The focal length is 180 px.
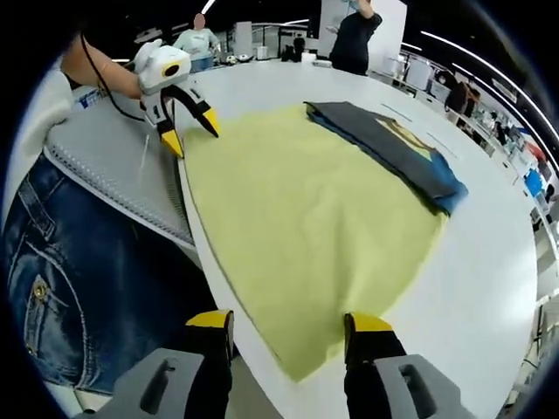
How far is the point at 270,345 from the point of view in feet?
0.353

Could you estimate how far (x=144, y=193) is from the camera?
0.132 metres

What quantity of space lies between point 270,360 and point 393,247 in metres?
0.137

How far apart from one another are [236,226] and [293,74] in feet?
2.602

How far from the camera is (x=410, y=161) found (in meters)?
0.225

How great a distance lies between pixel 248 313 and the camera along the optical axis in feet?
0.394

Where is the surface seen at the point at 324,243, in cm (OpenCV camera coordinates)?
(3.1, 1.5, 15.0)

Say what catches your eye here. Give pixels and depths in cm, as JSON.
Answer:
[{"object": "dark blue-grey folded garment", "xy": [393, 148], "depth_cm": 24.2}]

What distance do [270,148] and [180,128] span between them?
224mm

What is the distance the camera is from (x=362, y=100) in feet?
1.367

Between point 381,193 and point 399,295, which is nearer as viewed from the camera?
point 399,295

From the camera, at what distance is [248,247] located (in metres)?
0.149

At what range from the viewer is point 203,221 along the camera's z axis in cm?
16.3

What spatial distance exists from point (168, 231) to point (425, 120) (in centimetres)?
75.5

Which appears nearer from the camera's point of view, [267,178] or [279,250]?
[279,250]

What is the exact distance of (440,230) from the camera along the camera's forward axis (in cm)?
15.6

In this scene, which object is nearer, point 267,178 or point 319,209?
point 319,209

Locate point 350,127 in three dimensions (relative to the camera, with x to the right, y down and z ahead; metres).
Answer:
(0.108, -0.163, 0.266)
